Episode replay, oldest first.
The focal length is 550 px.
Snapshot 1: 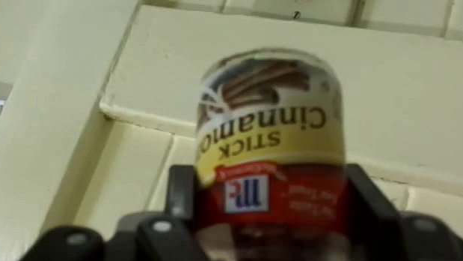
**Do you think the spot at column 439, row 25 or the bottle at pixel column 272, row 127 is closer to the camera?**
the bottle at pixel column 272, row 127

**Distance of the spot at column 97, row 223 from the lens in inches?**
16.6 inches

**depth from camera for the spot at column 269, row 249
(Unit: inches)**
5.5 inches

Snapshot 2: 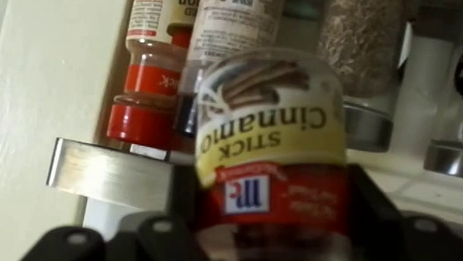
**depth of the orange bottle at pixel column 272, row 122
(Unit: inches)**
5.8 inches

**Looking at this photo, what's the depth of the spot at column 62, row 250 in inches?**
4.3 inches

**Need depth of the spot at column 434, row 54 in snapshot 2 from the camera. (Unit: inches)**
12.8 inches

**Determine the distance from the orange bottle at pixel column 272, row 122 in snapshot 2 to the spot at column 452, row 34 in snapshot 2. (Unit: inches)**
8.4 inches

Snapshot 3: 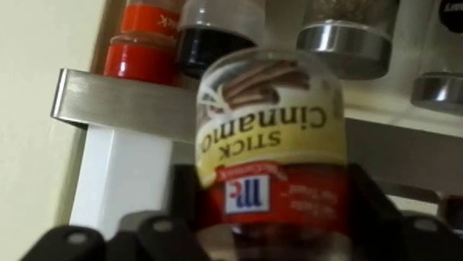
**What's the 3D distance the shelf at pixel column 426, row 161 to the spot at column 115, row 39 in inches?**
6.6 inches

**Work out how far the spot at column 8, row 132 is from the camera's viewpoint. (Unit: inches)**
12.5 inches

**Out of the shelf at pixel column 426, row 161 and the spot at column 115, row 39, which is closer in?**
the shelf at pixel column 426, row 161

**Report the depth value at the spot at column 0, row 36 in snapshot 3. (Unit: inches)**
12.9 inches

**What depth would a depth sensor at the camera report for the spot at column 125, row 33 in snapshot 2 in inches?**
12.8 inches

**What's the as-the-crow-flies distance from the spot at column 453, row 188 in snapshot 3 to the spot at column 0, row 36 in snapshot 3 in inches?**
10.4 inches

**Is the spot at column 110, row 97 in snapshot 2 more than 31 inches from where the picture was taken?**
no

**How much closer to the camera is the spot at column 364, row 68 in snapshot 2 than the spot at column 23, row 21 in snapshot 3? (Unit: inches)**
3.1 inches

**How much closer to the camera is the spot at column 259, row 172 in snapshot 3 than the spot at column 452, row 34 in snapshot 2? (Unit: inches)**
7.0 inches

